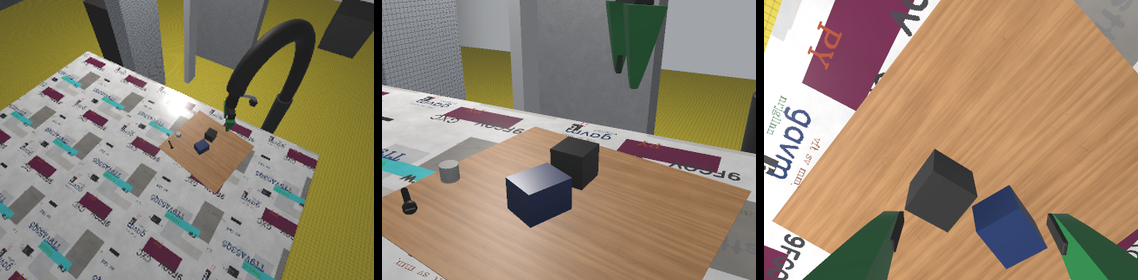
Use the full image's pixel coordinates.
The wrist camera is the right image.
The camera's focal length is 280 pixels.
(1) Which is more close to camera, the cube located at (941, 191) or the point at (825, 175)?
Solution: the cube located at (941, 191)
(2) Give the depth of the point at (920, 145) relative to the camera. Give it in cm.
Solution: 26.7 centimeters
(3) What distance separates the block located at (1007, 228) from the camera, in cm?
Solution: 25.6 centimeters
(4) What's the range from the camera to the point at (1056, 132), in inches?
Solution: 10.5 inches
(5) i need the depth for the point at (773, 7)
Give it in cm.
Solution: 105.3 centimeters
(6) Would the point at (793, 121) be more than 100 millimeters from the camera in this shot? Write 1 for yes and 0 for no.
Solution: 1
